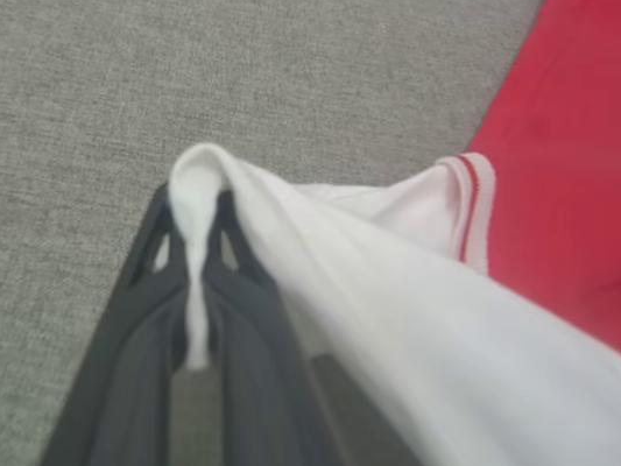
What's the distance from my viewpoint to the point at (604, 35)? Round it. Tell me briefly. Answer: Around 29 cm.
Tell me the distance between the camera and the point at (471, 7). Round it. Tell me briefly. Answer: 27 cm, roughly.
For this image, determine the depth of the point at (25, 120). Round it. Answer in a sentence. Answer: It's about 15 cm away.
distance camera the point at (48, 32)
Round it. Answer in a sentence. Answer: I'd estimate 17 cm.
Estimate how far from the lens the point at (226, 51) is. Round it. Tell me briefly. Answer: 19 cm.
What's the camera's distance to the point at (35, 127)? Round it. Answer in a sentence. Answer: The depth is 15 cm.
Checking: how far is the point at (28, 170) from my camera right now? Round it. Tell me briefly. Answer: Close to 14 cm.
